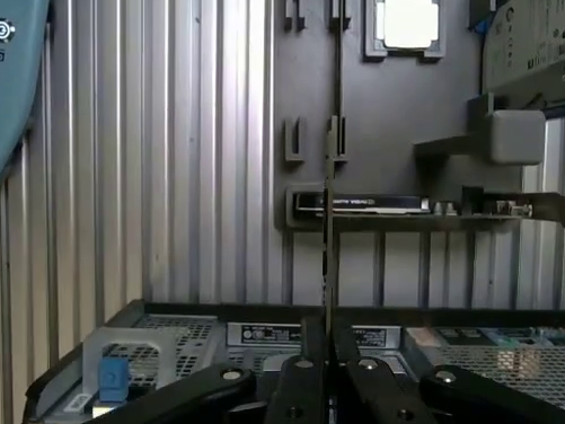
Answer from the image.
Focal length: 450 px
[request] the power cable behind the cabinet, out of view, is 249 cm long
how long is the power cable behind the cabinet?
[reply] 249 cm
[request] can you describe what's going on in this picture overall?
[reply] a dark gripper reaches in from the bottom of the view, with a thin upright piece in the middle. behind it are ribbed metal panels and a grey panel with a narrow shelf holding a few small items. trays with mesh bottoms sit lower down, with some small things in them.
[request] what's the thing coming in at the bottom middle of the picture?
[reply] a black robot gripper
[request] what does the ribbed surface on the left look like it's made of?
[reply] corrugated metal
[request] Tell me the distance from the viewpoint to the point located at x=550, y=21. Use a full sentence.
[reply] The range from the camera to the point located at x=550, y=21 is 27.1 cm.
